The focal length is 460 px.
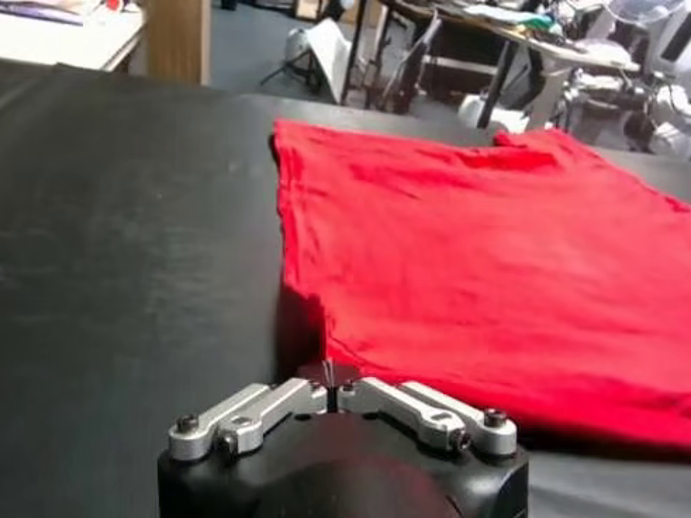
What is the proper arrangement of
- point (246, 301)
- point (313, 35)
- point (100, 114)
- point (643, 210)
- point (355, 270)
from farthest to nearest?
point (313, 35) > point (643, 210) > point (100, 114) > point (355, 270) > point (246, 301)

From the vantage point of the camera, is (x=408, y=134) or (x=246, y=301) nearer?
(x=246, y=301)

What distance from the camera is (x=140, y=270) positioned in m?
0.30

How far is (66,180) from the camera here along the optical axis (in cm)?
36.2

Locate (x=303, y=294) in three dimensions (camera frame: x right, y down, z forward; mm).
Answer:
(-28, 23, 300)

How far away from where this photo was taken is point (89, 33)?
2.386 feet

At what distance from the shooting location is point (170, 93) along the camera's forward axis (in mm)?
556

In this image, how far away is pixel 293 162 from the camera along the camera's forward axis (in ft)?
1.51

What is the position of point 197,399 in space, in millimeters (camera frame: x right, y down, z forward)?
(-76, 72, 231)

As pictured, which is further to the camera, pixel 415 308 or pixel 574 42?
pixel 574 42

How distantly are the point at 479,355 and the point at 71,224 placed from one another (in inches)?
11.58

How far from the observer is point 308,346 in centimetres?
27.9

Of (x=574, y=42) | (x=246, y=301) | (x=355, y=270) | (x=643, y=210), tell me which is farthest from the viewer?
(x=574, y=42)

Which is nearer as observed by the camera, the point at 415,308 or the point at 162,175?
the point at 415,308

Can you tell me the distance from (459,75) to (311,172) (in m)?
3.79

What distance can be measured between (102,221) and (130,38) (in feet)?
2.13

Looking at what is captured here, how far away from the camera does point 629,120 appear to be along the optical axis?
80.78 inches

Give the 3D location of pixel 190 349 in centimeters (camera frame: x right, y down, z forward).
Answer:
(-8.8, 5.1, 25.5)

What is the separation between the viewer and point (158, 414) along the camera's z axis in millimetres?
219

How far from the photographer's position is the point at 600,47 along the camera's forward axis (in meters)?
1.65

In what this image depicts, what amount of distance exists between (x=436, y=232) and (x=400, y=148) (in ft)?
0.55

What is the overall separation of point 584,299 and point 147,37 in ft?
3.57

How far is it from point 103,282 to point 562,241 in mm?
396
